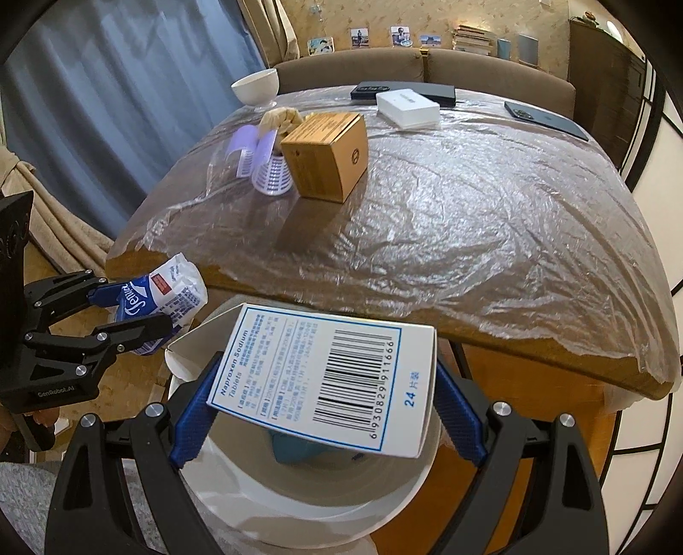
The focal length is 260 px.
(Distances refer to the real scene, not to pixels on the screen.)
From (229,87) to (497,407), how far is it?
1.686m

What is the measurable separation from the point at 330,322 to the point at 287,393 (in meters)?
0.028

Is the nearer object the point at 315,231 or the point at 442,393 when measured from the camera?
the point at 442,393

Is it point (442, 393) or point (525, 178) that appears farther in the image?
point (525, 178)

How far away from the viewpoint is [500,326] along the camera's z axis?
14.0 centimetres

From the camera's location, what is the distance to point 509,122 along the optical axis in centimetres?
25.8

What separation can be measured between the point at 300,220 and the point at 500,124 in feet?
1.034

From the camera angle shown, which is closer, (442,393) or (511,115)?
(442,393)

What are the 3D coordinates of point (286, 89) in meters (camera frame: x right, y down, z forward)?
(-0.305, -1.400, 1.456)

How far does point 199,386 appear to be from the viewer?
0.082m

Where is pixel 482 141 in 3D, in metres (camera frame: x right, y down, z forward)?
(0.181, -0.175, 0.241)

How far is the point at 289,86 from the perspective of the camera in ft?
4.688

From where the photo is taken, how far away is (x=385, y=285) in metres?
0.175

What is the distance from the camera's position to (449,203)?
19.9cm

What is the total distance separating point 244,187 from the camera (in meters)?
0.276

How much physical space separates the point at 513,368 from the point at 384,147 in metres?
0.965

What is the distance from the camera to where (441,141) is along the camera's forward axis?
0.249m

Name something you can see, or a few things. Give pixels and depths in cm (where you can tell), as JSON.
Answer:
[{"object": "bin", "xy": [299, 499]}, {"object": "white medicine box", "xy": [325, 380], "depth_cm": 8.2}]
